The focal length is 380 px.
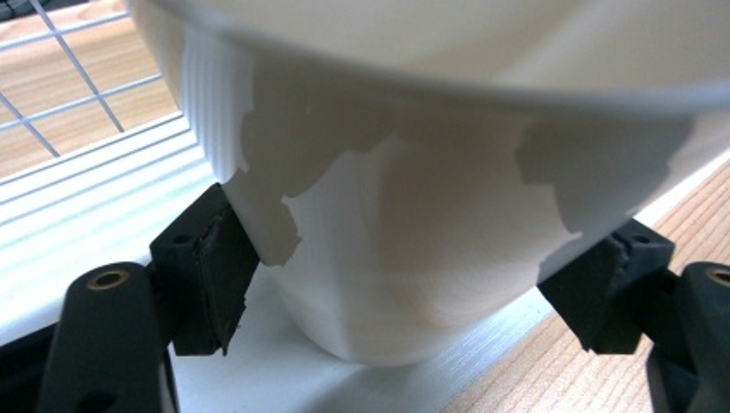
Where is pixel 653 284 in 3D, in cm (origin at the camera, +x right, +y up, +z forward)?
(5.9, -1.6, 7.6)

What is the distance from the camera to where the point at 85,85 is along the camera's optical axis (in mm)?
191

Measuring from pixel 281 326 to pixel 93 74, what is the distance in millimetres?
175

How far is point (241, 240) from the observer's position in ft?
0.293

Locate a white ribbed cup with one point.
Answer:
[414, 214]

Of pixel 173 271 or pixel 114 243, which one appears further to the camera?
pixel 114 243

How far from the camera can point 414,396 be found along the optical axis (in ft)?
0.338

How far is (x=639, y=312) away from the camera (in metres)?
0.078

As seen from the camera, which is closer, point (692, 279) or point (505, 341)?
point (692, 279)

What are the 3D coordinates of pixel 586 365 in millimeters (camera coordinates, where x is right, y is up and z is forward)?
(78, -56, 131)

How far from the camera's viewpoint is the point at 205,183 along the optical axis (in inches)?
5.86

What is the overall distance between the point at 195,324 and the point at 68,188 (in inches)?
4.30

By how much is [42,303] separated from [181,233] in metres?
0.084

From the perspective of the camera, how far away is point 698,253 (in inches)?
6.25

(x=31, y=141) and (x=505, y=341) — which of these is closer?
(x=505, y=341)

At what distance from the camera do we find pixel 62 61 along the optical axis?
200 millimetres

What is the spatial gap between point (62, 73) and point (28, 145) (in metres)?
0.053

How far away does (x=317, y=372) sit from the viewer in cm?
11.3
